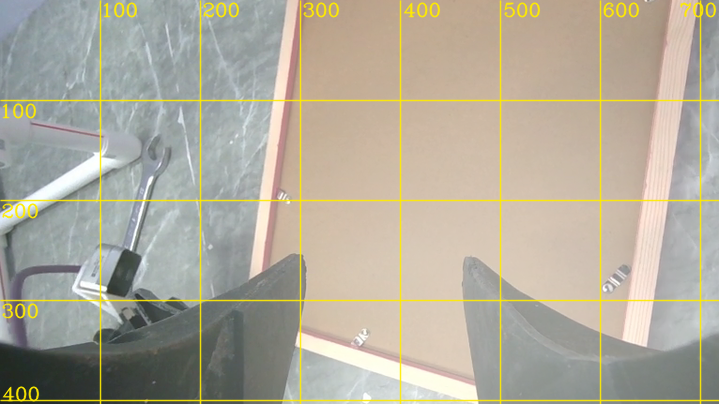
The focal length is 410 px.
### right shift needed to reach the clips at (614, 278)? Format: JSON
{"result": true}

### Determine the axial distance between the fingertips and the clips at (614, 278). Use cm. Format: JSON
{"result_cm": 7.1}

